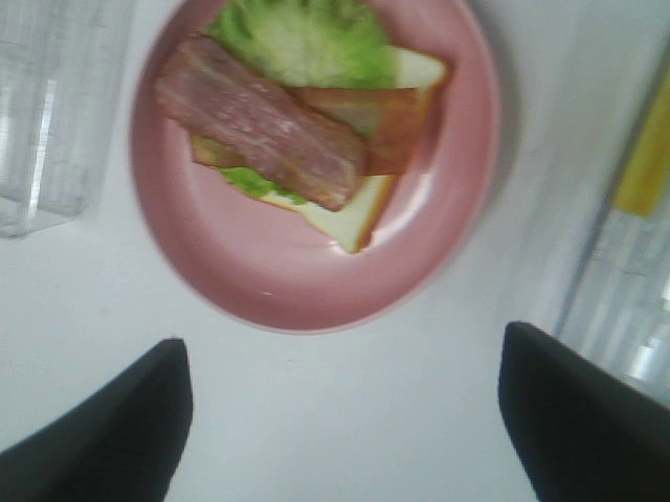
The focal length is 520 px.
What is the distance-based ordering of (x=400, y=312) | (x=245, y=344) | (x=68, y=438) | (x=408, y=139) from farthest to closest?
(x=245, y=344)
(x=400, y=312)
(x=408, y=139)
(x=68, y=438)

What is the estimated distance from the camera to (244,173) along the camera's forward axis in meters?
0.29

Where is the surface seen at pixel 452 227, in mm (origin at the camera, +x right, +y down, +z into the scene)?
(60, -2, 265)

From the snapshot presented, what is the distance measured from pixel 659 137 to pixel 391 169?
11.0cm

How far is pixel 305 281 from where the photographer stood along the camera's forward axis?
309 millimetres

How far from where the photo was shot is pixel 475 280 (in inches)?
11.37

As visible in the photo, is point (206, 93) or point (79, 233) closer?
point (206, 93)

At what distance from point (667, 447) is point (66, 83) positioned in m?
0.37

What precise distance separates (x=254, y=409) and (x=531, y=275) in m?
0.19

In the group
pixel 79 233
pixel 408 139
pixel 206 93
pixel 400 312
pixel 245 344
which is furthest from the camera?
pixel 79 233

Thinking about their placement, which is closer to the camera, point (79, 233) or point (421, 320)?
point (421, 320)

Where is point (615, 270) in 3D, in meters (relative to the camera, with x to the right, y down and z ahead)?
(0.142, 0.019, 0.268)

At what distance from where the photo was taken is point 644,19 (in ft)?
0.82

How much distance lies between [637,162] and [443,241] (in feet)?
0.31

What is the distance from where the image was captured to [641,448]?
0.232ft

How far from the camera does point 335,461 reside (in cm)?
32.6

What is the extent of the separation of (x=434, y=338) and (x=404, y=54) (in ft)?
0.51

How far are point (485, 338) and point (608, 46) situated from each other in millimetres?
161

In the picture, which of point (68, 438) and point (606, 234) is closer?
point (68, 438)

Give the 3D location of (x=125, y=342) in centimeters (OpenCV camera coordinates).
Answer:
(-14.2, 7.5, 35.8)

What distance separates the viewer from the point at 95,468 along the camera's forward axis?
7.6cm

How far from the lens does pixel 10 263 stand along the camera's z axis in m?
0.38

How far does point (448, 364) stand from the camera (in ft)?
0.98
